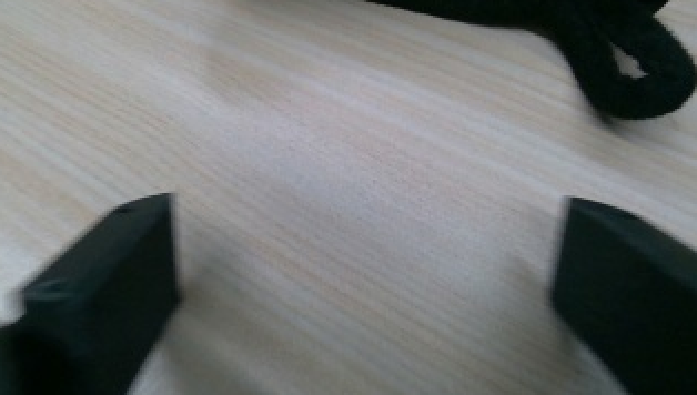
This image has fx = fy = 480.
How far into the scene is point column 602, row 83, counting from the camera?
5.1 inches
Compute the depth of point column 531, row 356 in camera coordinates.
4.0 inches
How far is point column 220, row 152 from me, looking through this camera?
4.5 inches
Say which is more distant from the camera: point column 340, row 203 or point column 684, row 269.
point column 340, row 203
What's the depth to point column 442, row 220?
4.4 inches
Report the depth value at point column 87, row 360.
2.2 inches
